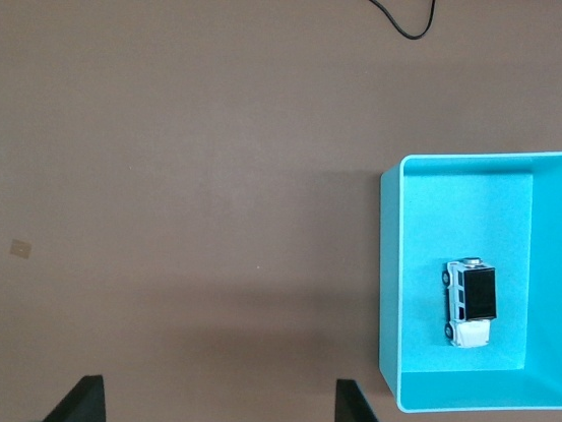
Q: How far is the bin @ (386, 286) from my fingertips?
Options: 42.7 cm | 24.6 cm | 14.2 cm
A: 42.7 cm
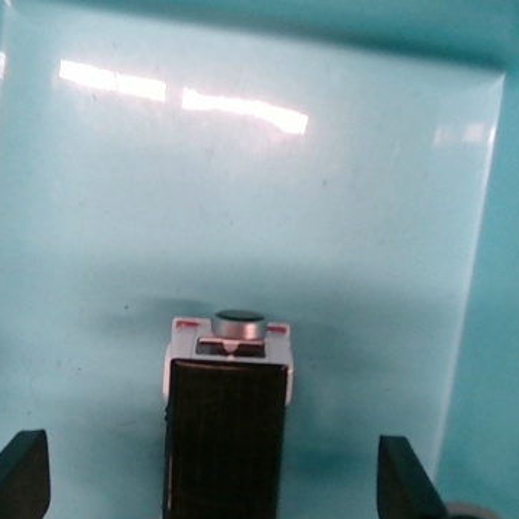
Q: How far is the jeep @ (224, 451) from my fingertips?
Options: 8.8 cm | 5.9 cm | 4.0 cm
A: 4.0 cm
